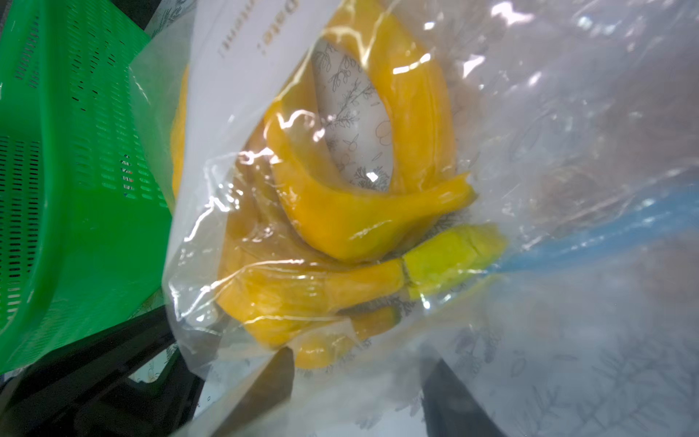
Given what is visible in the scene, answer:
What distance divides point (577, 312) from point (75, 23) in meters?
0.39

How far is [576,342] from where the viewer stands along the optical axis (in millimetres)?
99

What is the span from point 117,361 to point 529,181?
0.651 feet

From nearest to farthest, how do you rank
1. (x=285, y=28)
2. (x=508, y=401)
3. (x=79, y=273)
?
(x=285, y=28)
(x=508, y=401)
(x=79, y=273)

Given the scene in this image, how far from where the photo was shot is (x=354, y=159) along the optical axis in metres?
0.14

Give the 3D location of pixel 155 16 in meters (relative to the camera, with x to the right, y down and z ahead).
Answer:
(-0.266, -0.257, 0.330)

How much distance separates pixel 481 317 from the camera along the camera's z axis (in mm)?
115

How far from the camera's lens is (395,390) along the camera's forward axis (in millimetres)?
131

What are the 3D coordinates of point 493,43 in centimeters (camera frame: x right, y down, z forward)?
(7.0, -8.1, 12.1)

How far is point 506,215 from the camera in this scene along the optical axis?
114 millimetres

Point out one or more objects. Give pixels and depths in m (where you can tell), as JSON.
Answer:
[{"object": "bananas", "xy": [360, 222]}, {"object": "blue zip strip", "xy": [604, 230], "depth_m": 0.098}]

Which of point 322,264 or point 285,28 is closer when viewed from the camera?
point 285,28

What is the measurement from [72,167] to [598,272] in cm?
28.2

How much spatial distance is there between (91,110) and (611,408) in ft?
1.11

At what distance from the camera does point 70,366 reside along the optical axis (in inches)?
3.79

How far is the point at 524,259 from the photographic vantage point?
0.358 feet

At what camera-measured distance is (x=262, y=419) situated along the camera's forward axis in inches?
2.58

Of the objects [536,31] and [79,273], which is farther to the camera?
[79,273]
